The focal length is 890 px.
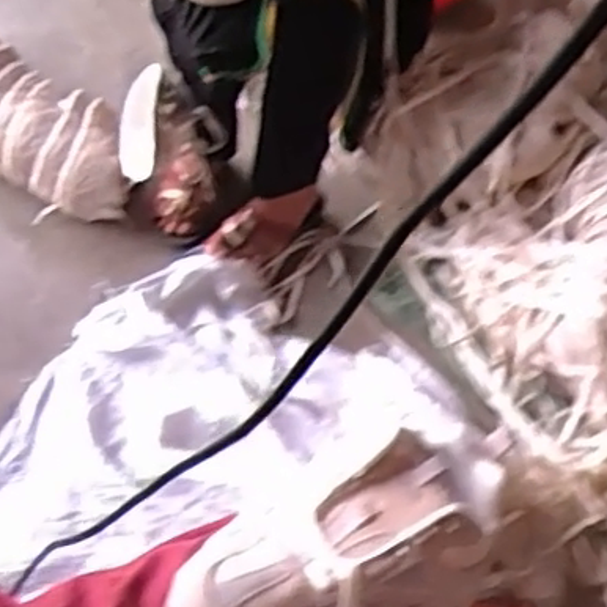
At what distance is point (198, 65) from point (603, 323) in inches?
23.18

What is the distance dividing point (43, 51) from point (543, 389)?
3.021ft

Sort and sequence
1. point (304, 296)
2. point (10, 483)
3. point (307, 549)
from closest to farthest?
point (307, 549) < point (10, 483) < point (304, 296)

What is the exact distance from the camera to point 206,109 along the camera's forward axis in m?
1.189

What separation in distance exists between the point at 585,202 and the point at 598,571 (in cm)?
46.4

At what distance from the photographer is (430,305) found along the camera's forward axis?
4.155 ft

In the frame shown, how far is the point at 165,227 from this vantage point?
4.180 ft

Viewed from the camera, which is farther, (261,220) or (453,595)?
(261,220)

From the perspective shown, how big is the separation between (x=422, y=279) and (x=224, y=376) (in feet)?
1.089

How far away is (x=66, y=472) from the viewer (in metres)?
1.070

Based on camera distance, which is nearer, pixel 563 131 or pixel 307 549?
pixel 307 549

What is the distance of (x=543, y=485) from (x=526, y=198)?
0.391 m

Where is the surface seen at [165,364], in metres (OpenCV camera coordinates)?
(-0.178, 0.078, 1.149)

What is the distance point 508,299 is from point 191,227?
45.6 centimetres

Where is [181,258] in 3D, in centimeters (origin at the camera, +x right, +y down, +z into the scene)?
(-17.1, -6.3, 123.7)

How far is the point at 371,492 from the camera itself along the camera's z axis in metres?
0.602

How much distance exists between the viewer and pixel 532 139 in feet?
3.809

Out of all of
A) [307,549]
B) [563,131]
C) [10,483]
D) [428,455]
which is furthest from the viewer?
[563,131]

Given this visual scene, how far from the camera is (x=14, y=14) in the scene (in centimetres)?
141.9

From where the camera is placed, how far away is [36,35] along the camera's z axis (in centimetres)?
139.3

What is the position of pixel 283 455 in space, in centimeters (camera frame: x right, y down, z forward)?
(-2.4, 18.5, 109.4)

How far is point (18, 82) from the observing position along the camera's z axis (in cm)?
124.2

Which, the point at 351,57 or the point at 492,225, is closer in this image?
the point at 351,57
